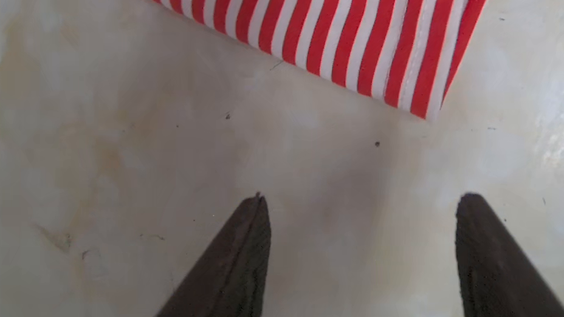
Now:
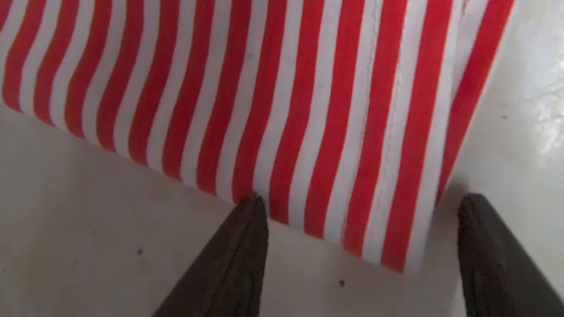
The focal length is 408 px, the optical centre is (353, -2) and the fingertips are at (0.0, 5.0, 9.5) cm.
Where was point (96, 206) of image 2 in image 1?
[198, 81]
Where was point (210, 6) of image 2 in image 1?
out of view
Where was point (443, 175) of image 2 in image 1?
[457, 47]
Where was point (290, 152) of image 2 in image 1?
[350, 32]
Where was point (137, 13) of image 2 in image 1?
out of view
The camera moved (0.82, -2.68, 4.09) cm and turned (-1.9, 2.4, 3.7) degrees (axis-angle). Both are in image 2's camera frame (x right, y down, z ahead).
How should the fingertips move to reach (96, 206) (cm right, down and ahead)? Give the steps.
Match in image 1: (198, 81)
Lens distortion: small
With the camera's turn undone = (198, 81) rotated by (1.9, -2.4, -3.7) degrees = (185, 79)
Parallax in y = 79 - 206 = -127 px
Pixels from centre = 79 - (-2) = 81 px
Depth = (focal length * move down - pixels from centre * move ahead) / parallax = (408 * (-2.68) - 81 * 4.09) / (-127) = (-1093.44 - 331.29) / (-127) = -1424.73 / (-127) = 11.2 cm
Right of the camera: about -7.1 cm
Down from the camera: about 5.4 cm
Offset = (right, down, depth) - fingertips = (-7.1, 5.4, 11.2) - (0.0, 5.0, 9.5) = (-7.1, 0.4, 1.7) cm
If I closed now, would that point be between the fingertips? no
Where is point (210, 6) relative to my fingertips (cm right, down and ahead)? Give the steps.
Match in image 1: out of view, so can't triangulate
Depth: about 10.0 cm
Right of the camera = (x - centre x) * depth / focal length = (210 - 353) * 10.0 / 408 = -3.5 cm
Down from the camera = (y - centre y) * depth / focal length = (6 - (-2)) * 10.0 / 408 = 0.2 cm
Offset = (right, down, depth) - fingertips = (-3.5, 0.2, 10.0) - (0.0, 5.0, 9.5) = (-3.5, -4.8, 0.5) cm
If I closed now, would that point be between the fingertips? no
